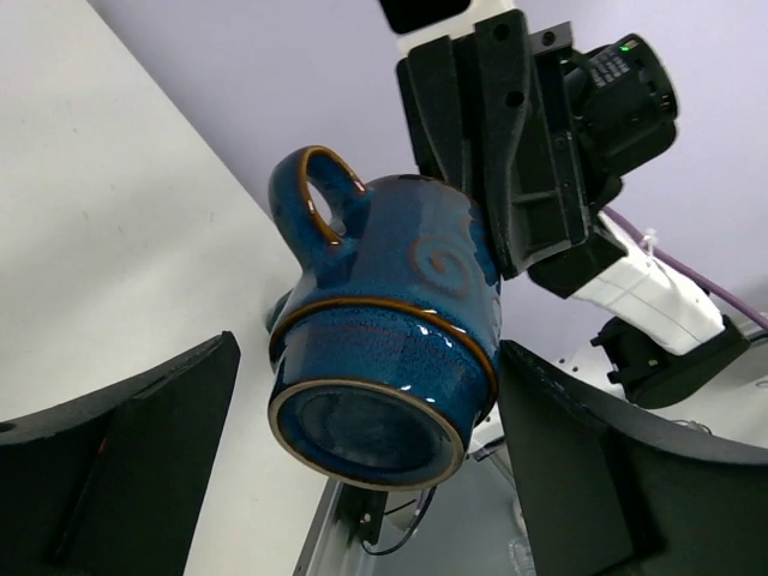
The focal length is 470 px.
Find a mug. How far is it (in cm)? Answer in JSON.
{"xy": [384, 361], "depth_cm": 10.5}
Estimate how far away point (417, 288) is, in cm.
11.5
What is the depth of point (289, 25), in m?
0.674
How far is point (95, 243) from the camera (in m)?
0.473
